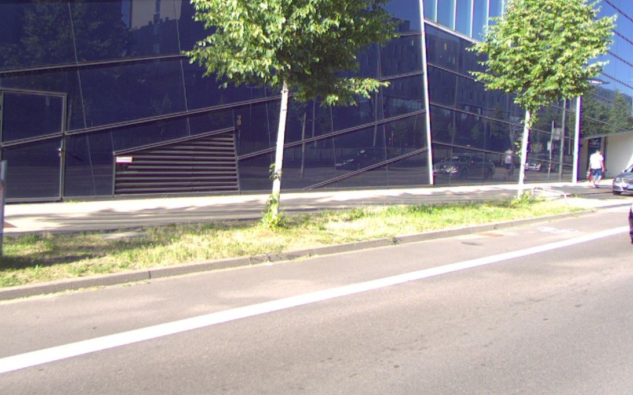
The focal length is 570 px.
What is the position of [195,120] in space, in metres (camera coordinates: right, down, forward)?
(-2.93, -1.79, 13.65)

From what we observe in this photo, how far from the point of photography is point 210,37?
1049cm

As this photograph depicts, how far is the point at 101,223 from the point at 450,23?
17.0 meters

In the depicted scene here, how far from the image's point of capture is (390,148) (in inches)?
785

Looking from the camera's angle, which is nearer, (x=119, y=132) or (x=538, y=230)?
(x=119, y=132)

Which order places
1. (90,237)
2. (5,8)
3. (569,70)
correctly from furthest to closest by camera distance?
(569,70) → (5,8) → (90,237)

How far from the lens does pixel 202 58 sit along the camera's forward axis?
30.8 feet

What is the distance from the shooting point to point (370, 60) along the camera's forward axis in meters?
18.7

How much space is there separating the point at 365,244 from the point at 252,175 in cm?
604

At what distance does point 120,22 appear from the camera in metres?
11.8

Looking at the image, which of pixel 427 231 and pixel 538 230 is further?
pixel 538 230

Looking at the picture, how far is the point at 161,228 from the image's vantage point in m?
9.11

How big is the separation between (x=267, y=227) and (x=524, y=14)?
11506 millimetres

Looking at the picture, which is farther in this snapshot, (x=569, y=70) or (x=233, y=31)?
(x=569, y=70)

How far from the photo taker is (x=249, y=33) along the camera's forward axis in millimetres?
8320

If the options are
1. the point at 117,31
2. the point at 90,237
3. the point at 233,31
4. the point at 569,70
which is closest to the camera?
the point at 90,237

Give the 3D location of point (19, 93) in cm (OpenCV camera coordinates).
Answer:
(-572, -192, 1030)

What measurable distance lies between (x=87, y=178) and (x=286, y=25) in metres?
5.78

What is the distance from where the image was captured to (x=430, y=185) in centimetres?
2197

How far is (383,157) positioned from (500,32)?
5069 millimetres

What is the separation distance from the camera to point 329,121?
57.3 feet

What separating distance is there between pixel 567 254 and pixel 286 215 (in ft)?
15.7

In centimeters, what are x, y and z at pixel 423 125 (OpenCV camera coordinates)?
(374, -253, 2142)
